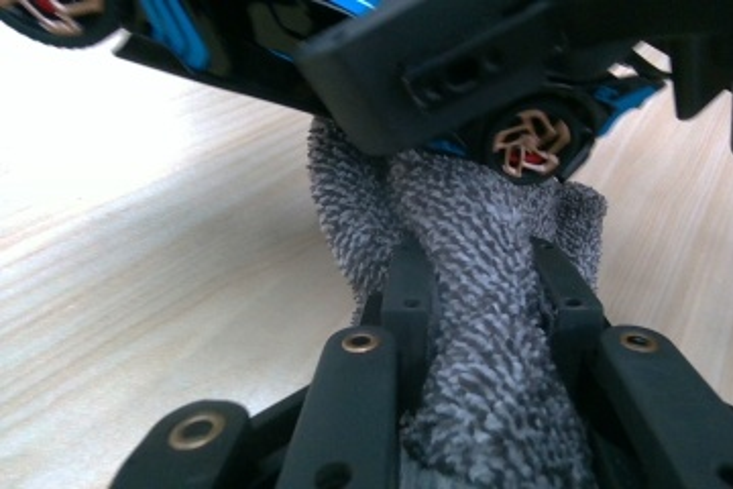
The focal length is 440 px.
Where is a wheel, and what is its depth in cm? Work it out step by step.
Location: (538, 139)
Endpoints: (538, 98), (538, 182)
Size in pixels = 182 - 98 = 84 px
True size ~ 1.7 cm
Depth = focal length * true size / size in pixels = 440 * 1.7 / 84 = 8.9 cm
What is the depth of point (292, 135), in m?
0.191
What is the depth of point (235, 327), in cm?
13.5
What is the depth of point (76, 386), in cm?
11.5
